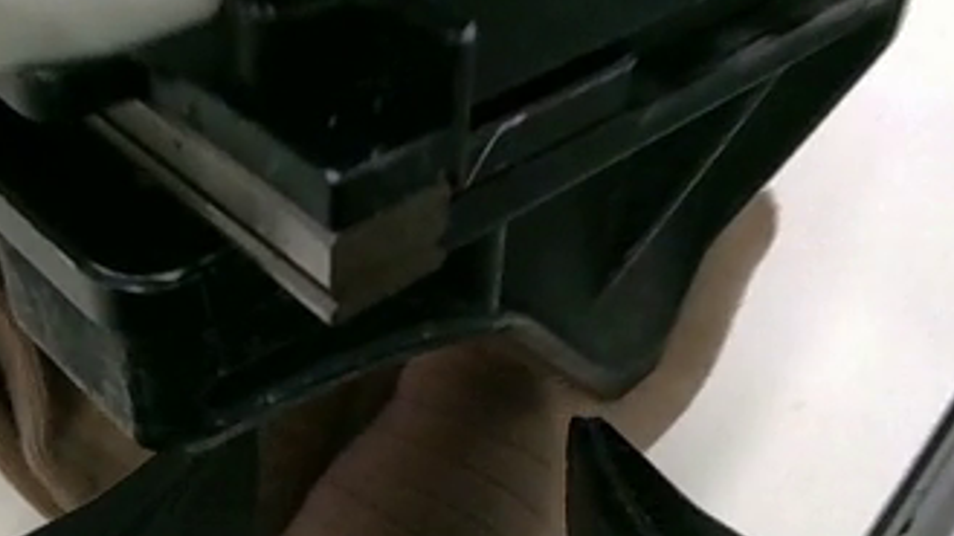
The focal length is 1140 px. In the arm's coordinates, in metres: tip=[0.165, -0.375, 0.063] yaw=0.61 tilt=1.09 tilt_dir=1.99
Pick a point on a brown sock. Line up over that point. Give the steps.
Brown sock: pixel (410, 485)
Spot straight below the gripper: (365, 444)
Offset right in the picture ≈ 0.005 m
Offset up in the picture ≈ -0.006 m
Picture right, in the arm's axes = (cos(yaw), sin(yaw)) = (cos(0.61), sin(0.61)) = (0.820, 0.573)
Picture up, in the arm's axes = (-sin(yaw), cos(yaw)) = (-0.573, 0.820)
Move = offset right × picture right + offset up × picture up = 0.005 × (0.820, 0.573) + (-0.006) × (-0.573, 0.820) = (0.008, -0.002) m
Target = tip + move = (0.165, -0.375) + (0.008, -0.002) = (0.173, -0.377) m
Distance to move = √(0.008² + (-0.002)²) = 0.008 m
Already lined up (within 0.02 m)? 0.008 < 0.02, so yes
